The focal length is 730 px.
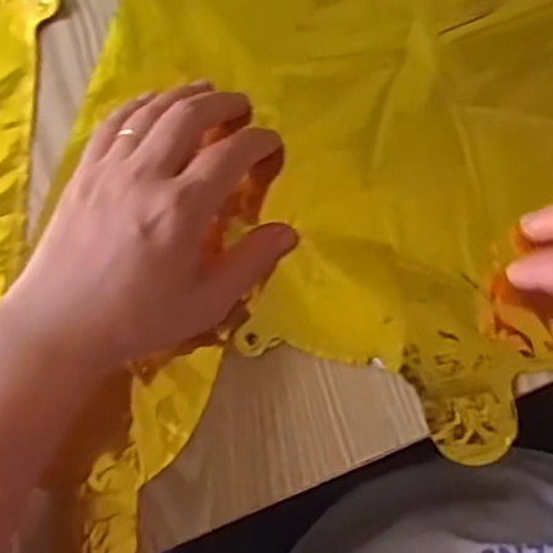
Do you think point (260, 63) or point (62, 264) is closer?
point (62, 264)

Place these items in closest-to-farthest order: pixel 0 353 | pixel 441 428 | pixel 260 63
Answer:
pixel 0 353 < pixel 441 428 < pixel 260 63

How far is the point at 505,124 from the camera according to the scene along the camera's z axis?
0.354 m

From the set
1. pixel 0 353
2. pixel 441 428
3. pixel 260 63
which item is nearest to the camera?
pixel 0 353

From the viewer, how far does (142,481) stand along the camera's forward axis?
349 millimetres

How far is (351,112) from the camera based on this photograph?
363 mm

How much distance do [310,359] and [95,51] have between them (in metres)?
0.199

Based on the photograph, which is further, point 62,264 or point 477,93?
point 477,93

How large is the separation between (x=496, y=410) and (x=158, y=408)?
15.4 cm

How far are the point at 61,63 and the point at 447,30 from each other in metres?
0.206

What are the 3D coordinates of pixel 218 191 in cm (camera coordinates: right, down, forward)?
(-2.5, -3.8, 31.7)

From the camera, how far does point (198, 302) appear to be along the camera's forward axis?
12.65 inches

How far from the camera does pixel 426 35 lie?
1.188ft

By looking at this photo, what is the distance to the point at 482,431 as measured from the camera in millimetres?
330

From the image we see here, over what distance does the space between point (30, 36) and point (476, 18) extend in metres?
0.238

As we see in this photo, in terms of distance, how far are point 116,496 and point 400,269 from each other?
167 mm

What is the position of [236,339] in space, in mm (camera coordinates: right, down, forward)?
(-18, 28, 350)

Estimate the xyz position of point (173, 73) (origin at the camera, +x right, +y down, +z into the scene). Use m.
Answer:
(-0.054, -0.107, 0.375)

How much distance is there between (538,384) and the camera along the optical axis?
33.7cm

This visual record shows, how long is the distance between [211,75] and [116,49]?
56 mm

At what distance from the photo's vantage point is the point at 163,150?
0.318 metres

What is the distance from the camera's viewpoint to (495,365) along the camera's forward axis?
332mm
